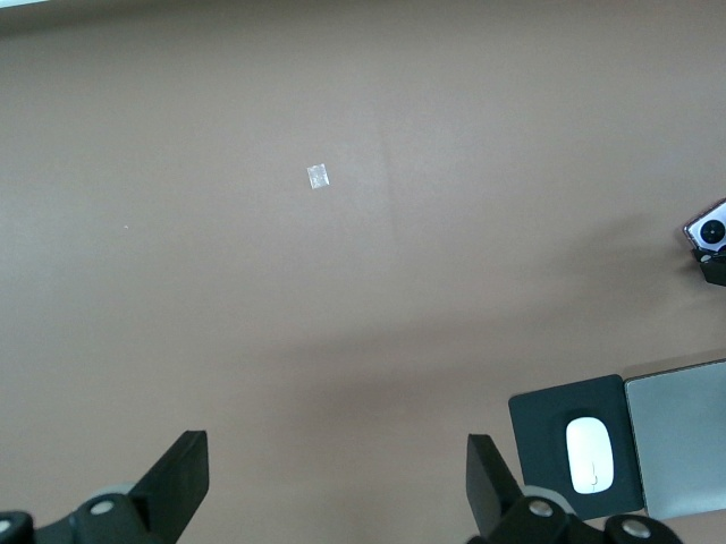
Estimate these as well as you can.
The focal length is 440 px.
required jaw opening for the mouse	2.4 inches
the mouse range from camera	24.2 inches
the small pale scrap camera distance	23.7 inches
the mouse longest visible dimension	4.3 inches
